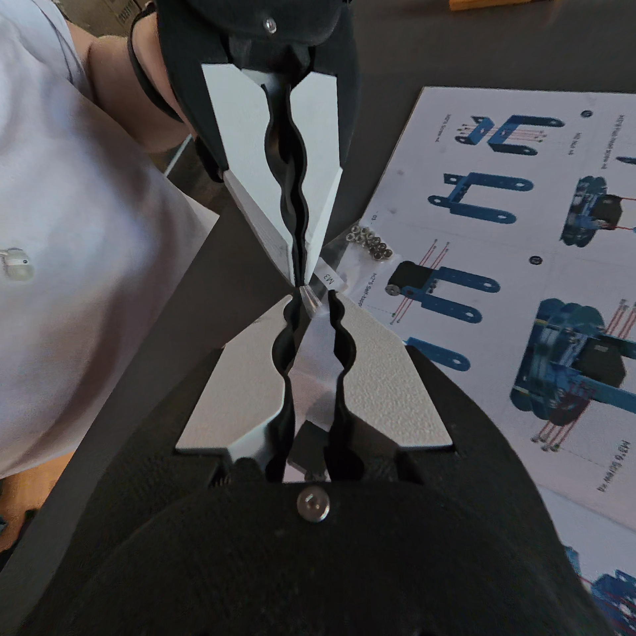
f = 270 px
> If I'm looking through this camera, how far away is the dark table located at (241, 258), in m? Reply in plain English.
Along the camera's viewing axis, the dark table located at (241, 258) is 0.19 m out.
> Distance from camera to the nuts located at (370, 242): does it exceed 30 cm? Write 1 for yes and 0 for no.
0
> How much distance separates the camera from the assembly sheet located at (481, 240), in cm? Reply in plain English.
The assembly sheet located at (481, 240) sits 14 cm from the camera.
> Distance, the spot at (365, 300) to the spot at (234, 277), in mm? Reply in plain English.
In the real scene, the spot at (365, 300) and the spot at (234, 277) are separated by 95 mm, point to point.
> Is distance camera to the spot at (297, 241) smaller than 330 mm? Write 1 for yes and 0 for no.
1
